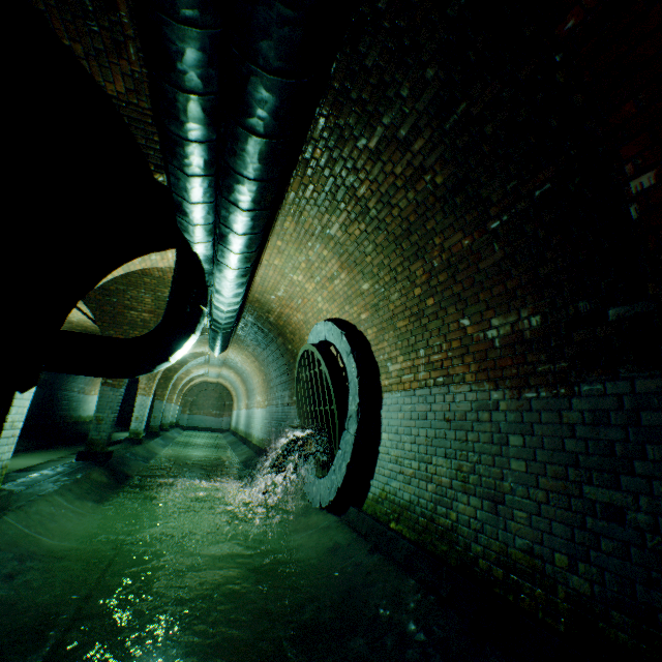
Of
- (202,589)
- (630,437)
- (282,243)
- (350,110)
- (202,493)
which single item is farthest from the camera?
(202,493)

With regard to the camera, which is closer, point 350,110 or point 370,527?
point 350,110

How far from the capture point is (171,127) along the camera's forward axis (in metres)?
2.94

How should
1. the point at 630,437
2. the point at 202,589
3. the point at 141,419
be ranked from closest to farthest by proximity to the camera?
the point at 630,437, the point at 202,589, the point at 141,419

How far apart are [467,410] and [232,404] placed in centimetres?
3220

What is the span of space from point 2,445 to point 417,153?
225 inches

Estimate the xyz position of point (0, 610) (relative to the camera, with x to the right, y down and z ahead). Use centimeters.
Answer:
(-268, 227, 268)

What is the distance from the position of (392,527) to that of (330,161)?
442cm

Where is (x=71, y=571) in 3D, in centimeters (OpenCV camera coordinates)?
(-272, 252, 347)

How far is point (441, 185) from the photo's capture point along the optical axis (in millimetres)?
3195

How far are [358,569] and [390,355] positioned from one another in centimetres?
259

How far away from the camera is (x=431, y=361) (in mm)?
3812

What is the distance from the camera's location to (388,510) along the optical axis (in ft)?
13.8

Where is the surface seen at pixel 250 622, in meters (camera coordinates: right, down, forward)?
(-0.76, 2.75, 3.13)

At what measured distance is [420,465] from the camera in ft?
12.3

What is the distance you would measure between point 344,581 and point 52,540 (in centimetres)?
357

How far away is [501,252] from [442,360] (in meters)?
1.28

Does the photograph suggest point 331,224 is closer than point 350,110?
No

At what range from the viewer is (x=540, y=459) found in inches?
96.1

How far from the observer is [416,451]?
12.6 feet

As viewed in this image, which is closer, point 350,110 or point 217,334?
point 350,110

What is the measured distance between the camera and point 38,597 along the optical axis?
2959 mm

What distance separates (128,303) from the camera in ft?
27.7
